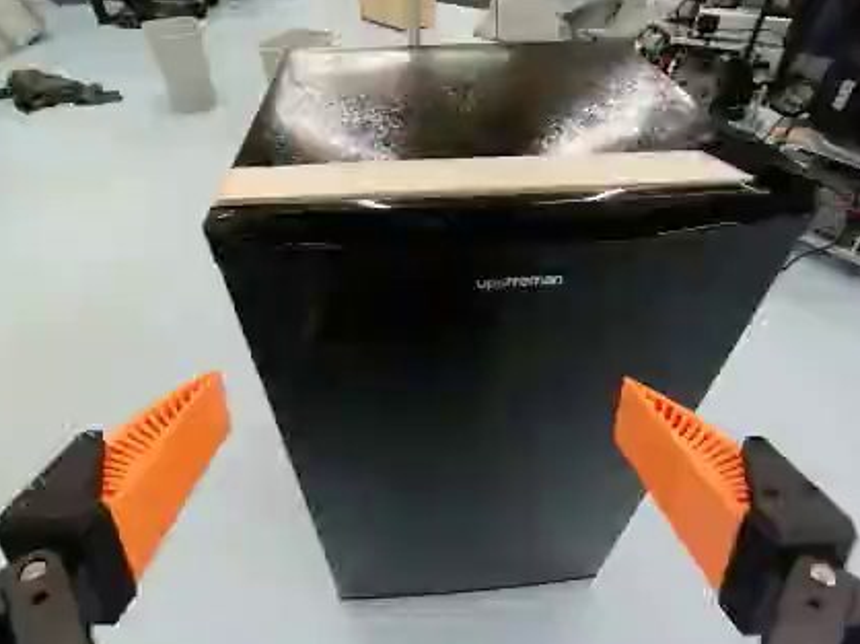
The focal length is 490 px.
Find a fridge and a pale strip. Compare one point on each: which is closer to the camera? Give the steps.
Fridge: pixel (459, 404), depth: about 50.7 cm
Pale strip: pixel (480, 177), depth: about 40.1 cm
Comparison: 40.1 < 50.7
Closer: pale strip
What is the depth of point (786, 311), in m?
1.420
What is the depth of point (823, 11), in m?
2.182
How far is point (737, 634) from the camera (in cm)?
82.2
